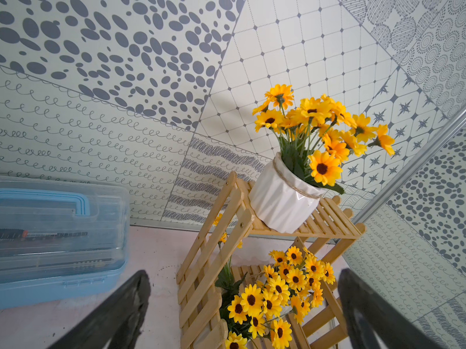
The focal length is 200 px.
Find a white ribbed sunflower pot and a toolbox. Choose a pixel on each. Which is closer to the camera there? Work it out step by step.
White ribbed sunflower pot: pixel (283, 206), depth ≈ 25.8 cm
Toolbox: pixel (48, 230), depth ≈ 31.1 cm
Depths: 25.8 < 31.1
Closer to the camera: white ribbed sunflower pot
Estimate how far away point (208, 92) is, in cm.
40.0
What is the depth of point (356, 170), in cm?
68.9
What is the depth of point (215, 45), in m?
0.358
